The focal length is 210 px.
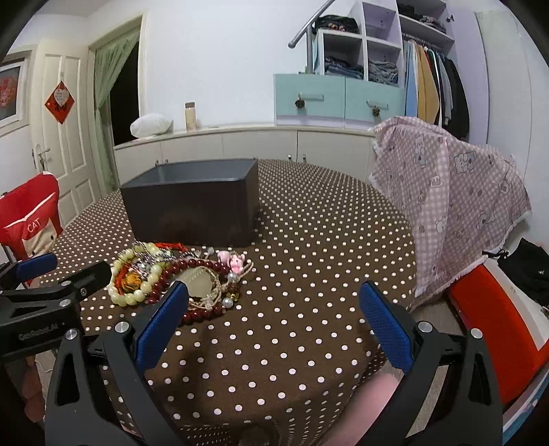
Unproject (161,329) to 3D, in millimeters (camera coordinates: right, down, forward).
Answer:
(-49, 46, 74)

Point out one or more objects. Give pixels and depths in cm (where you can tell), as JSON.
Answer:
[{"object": "pink pig charms", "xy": [233, 261], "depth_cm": 17.4}, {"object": "dark red bead bracelet", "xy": [202, 271]}]

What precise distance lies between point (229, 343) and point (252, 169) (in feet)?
0.537

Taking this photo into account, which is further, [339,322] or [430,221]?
[430,221]

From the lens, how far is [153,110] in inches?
51.90

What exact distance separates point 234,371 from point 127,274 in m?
0.129

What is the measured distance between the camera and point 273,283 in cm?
16.3

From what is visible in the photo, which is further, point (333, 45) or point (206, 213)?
point (333, 45)

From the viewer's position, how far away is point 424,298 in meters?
0.770

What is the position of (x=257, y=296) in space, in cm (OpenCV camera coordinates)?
(-1.2, 5.4, 15.1)

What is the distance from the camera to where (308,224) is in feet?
0.791

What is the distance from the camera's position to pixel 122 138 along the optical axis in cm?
182.1

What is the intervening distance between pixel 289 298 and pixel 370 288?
2.62 inches

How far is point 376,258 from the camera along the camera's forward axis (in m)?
0.184

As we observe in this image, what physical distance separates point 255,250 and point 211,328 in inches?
3.62

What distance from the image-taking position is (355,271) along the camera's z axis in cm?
17.0

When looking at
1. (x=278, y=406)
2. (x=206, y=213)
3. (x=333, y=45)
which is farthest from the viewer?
(x=333, y=45)

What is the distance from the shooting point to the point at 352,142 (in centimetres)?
94.4
